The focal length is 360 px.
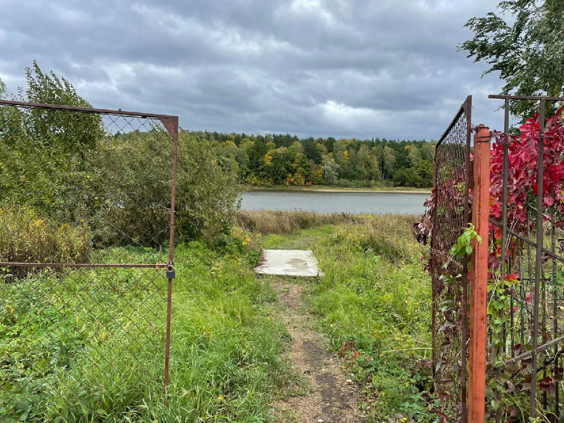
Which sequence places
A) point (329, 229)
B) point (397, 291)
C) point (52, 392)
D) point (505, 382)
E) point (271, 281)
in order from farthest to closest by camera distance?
point (329, 229) > point (271, 281) > point (397, 291) > point (52, 392) > point (505, 382)

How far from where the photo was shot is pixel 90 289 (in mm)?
4090

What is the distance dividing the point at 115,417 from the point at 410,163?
3858 centimetres

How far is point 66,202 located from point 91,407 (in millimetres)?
5663

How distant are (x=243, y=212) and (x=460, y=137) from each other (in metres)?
11.8

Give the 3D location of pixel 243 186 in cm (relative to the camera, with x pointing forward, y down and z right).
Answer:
(814, -57, -88)

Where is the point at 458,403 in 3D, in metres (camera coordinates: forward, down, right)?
(2.14, 1.15, 1.06)

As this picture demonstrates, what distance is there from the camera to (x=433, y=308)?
283cm

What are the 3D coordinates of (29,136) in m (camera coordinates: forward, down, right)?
(6.99, -1.47, -4.94)

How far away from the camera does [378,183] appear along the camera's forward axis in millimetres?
41500

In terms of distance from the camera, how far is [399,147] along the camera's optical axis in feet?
147

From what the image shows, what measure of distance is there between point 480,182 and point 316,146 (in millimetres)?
40472

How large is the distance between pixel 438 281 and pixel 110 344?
260 centimetres

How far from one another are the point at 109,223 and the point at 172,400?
210 inches

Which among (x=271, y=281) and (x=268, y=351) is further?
(x=271, y=281)

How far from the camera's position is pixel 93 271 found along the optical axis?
4512mm

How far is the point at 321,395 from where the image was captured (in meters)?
2.87

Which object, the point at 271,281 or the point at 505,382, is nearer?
the point at 505,382

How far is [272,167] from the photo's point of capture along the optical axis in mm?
36156

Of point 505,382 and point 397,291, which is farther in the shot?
point 397,291

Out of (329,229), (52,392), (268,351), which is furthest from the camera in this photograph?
(329,229)

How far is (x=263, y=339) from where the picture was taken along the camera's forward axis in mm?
3502

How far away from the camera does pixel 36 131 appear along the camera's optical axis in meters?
7.41
